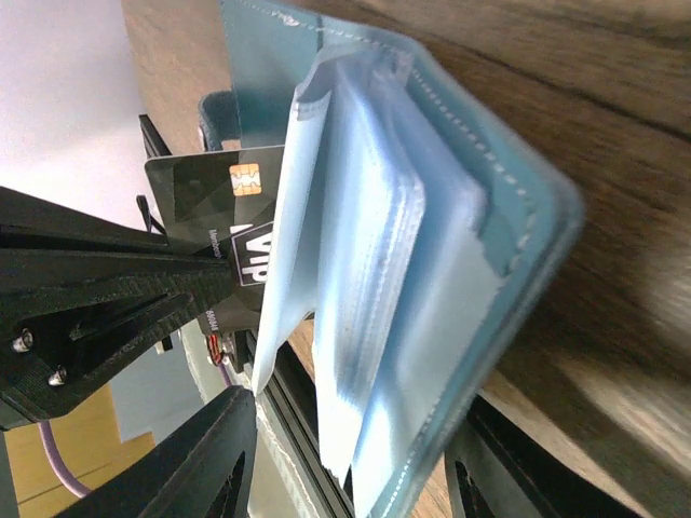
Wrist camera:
Q1. Can you tell if pixel [392, 484] is closer to the camera than pixel [268, 39]?
A1. yep

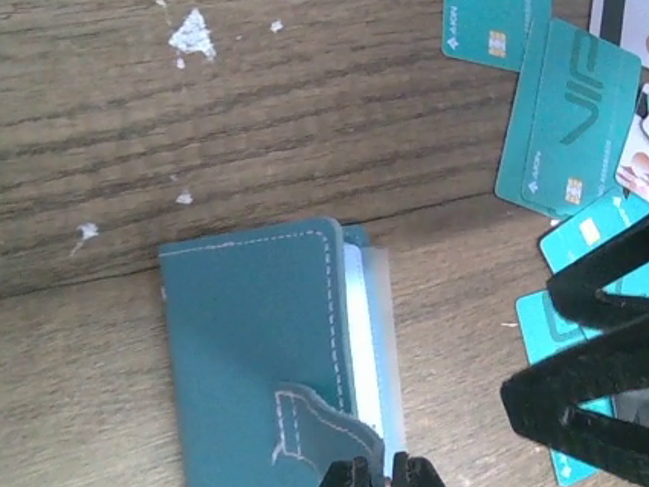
Q2. Can you tell if pixel [274, 451] is closer to the camera than pixel [523, 238]?
A2. yep

